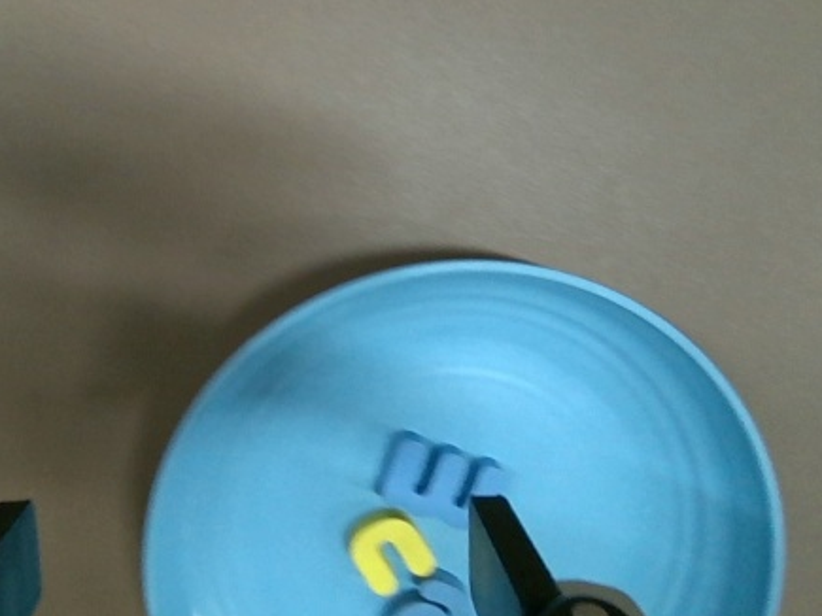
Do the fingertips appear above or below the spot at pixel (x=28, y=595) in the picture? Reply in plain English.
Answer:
In the picture, the fingertips are above the spot at pixel (x=28, y=595).
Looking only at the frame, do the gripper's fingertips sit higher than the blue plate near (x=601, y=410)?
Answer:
Nope.
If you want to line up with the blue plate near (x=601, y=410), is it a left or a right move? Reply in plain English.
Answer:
The blue plate near (x=601, y=410)? right.
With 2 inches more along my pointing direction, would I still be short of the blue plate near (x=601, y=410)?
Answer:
Yep.
